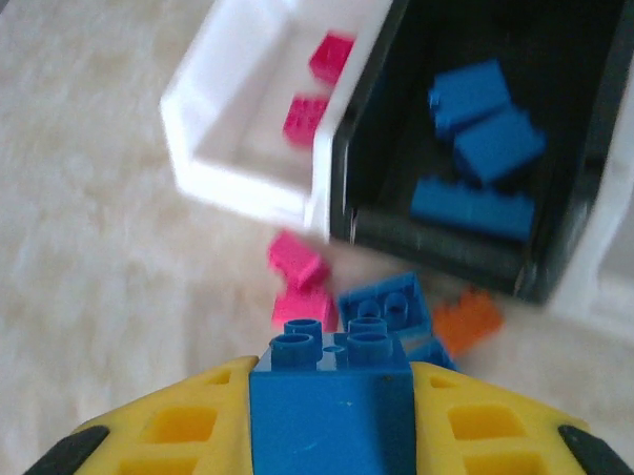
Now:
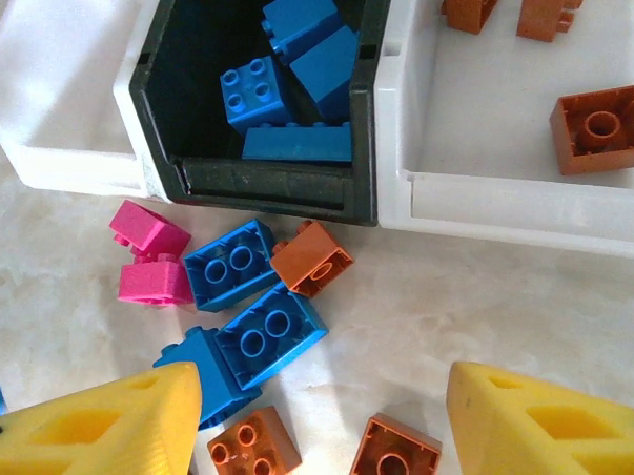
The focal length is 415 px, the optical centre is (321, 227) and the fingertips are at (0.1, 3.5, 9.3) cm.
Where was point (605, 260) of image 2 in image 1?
out of view
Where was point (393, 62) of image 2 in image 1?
[621, 180]
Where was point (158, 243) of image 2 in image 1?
[312, 275]
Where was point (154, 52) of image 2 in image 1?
[360, 110]
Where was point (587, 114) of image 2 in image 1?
out of view
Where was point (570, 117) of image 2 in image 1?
out of view
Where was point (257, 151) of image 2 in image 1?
[427, 210]
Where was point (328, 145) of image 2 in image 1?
[499, 217]
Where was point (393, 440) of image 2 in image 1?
out of view
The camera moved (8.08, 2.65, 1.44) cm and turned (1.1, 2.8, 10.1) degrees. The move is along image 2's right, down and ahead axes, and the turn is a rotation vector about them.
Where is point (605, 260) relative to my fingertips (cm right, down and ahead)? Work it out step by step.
In image 1: out of view, so can't triangulate
Estimated depth ≈ 18.7 cm
Right of the camera = (x - centre x) · depth / focal length = (605 - 321) · 18.7 / 415 = 12.8 cm
Down from the camera = (y - centre y) · depth / focal length = (260 - 227) · 18.7 / 415 = 1.5 cm
Offset = (right, down, depth) - fingertips = (12.8, 1.5, 18.7) - (0.1, 3.5, 9.3) = (12.7, -2.0, 9.4) cm
Between the fingers? no
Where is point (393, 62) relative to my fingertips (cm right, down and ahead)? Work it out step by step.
In image 1: (621, 180)
Lens distortion: small
Corrected for the turn = (621, 180) rotated by (-1.1, -2.8, -10.1) degrees = (579, 141)
Shift in x = 579 - 393 = 186 px
Pixels from centre = 579 - 321 = 258 px
Depth = (focal length · move right - pixels from centre · move ahead) / shift = (415 · 8.08 - 258 · 1.44) / 186 = (3353.2 - 371.52) / 186 = 2981.68 / 186 = 16.0 cm
Right of the camera = (x - centre x) · depth / focal length = (393 - 321) · 16.0 / 415 = 2.8 cm
Down from the camera = (y - centre y) · depth / focal length = (62 - 227) · 16.0 / 415 = -6.4 cm
Offset = (right, down, depth) - fingertips = (2.8, -6.4, 16.0) - (0.1, 3.5, 9.3) = (2.7, -9.9, 6.7) cm
Between the fingers? no
